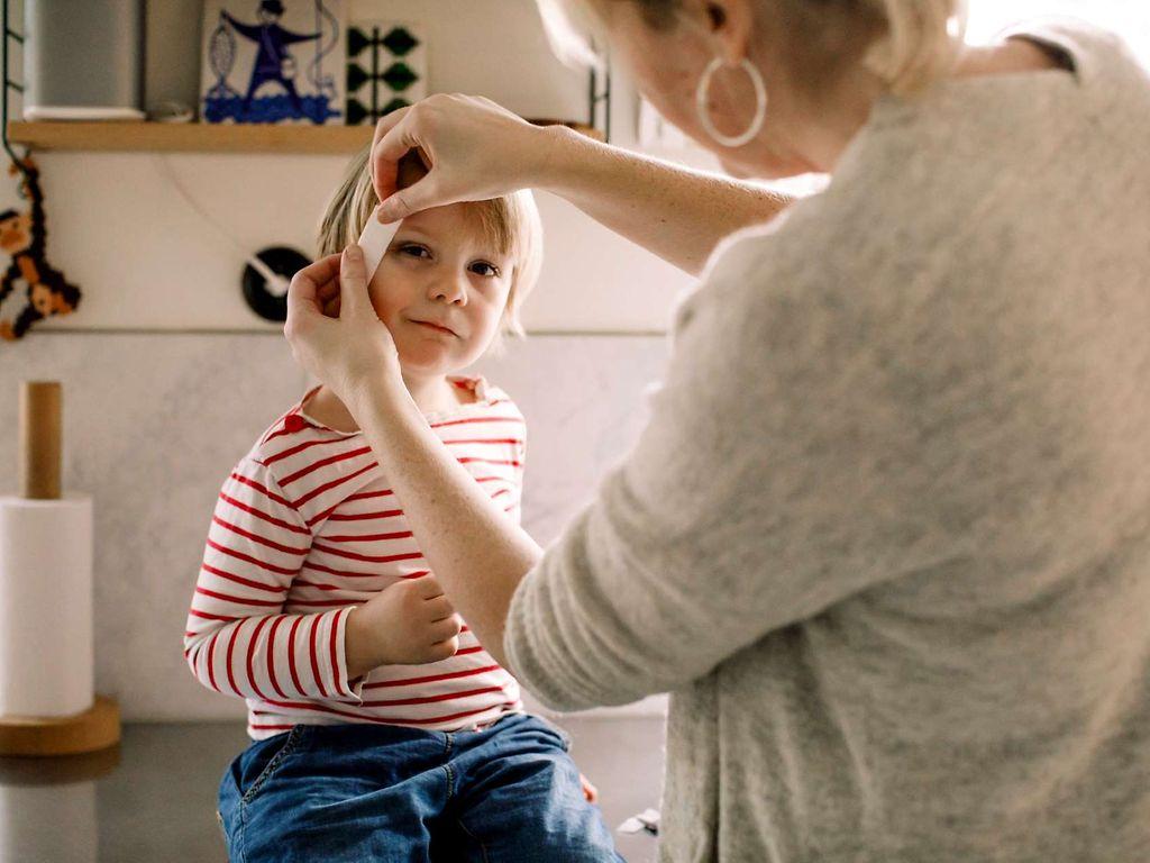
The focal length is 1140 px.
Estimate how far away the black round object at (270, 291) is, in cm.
153.1
